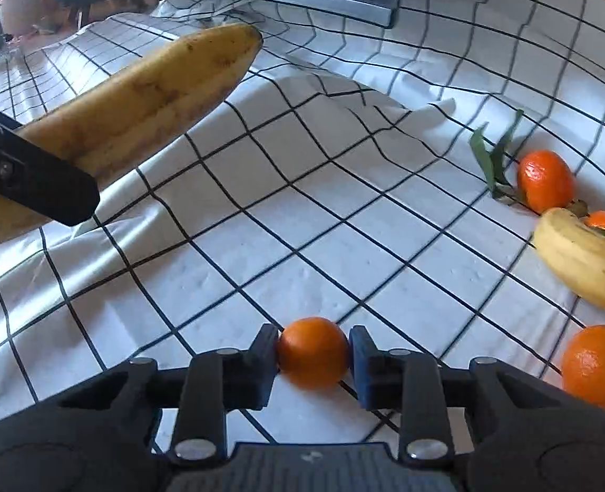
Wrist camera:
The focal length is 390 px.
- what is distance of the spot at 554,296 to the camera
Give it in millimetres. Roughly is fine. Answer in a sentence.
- Relative to the camera, the spot at 554,296 sits at a depth of 193 mm.
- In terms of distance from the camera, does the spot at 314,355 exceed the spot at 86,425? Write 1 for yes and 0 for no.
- 1
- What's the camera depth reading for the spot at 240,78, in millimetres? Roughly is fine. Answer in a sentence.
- In this image, the depth of the spot at 240,78 is roughly 143 mm.
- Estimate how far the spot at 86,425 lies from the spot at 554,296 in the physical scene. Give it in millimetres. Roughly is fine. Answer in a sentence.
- The distance of the spot at 554,296 from the spot at 86,425 is about 229 mm.
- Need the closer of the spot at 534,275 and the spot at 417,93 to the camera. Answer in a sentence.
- Looking at the spot at 534,275 and the spot at 417,93, the camera sits closer to the spot at 534,275.
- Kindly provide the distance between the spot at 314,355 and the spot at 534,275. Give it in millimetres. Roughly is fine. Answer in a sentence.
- Measured point to point, the spot at 314,355 and the spot at 534,275 are 156 mm apart.
